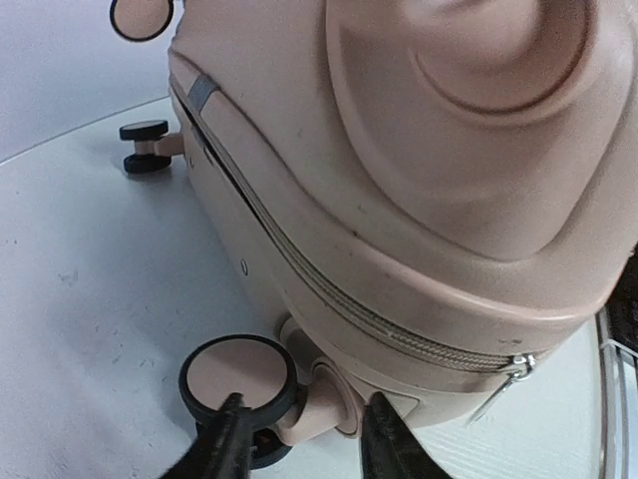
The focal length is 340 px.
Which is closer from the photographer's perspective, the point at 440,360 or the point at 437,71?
the point at 437,71

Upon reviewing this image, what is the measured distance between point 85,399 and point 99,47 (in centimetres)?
50.7

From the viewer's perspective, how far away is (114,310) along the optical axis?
0.679 ft

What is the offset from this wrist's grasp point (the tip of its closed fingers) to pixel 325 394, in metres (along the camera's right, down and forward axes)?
(0.007, 0.018, 0.045)

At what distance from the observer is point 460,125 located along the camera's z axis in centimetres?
6.3

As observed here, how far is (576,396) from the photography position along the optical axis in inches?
8.07

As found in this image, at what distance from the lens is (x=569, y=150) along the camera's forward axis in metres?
0.049

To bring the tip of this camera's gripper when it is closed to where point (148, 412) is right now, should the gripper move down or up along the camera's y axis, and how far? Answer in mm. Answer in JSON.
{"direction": "down", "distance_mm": 49}

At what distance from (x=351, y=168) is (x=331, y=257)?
2.7 cm

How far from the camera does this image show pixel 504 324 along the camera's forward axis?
7.6 centimetres

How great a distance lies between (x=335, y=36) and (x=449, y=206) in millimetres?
52

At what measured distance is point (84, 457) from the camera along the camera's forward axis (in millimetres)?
128

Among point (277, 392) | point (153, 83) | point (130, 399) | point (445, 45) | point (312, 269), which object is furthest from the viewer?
point (153, 83)

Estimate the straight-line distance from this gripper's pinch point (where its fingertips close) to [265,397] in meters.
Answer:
0.040

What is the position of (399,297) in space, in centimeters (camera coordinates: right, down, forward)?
(2.3, 1.7, 8.7)

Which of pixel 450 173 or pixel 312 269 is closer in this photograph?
pixel 450 173

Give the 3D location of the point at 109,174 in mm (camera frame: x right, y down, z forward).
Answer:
(-223, -66, 328)

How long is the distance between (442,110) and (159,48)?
0.618 meters

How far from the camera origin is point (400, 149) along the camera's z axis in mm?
77

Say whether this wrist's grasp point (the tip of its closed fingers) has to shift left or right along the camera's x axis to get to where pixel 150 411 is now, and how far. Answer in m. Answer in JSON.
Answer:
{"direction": "left", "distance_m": 0.091}

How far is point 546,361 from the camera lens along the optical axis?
23.2 centimetres

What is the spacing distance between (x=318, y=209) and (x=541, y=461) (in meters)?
0.237

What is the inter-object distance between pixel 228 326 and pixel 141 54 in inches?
20.42

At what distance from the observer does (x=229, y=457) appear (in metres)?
0.067

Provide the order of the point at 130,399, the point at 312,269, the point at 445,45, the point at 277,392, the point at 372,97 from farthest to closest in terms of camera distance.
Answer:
1. the point at 130,399
2. the point at 277,392
3. the point at 312,269
4. the point at 372,97
5. the point at 445,45

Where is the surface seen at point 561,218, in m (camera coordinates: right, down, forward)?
(0.055, -0.004, 0.061)
